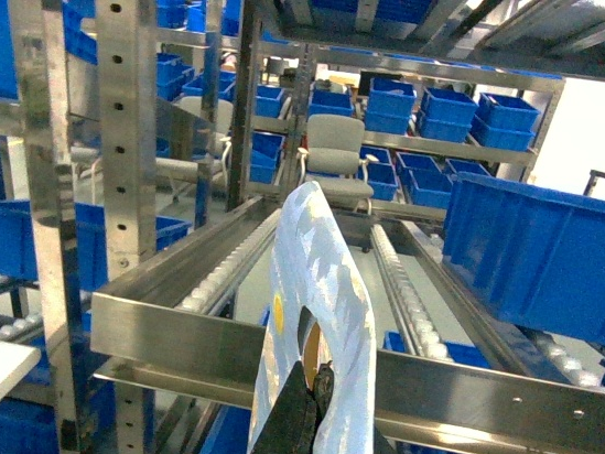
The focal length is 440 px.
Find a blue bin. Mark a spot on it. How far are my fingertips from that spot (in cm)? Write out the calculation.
Where the fingertips would meet: pixel (310, 374), depth ≈ 10.1 cm
Blue bin: pixel (528, 247), depth ≈ 55.0 cm
Ahead = object depth − fingertip depth = 55.0 − 10.1 = 44.9 cm
Right of the fingertips ≈ 31.1 cm
Down from the fingertips ≈ -5.7 cm
Distance = √(ahead² + right² + down²) = √(44.9² + 31.1² + (-5.7)²) = 54.9 cm
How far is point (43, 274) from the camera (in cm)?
60.1
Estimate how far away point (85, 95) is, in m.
0.569
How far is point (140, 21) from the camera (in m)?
0.477
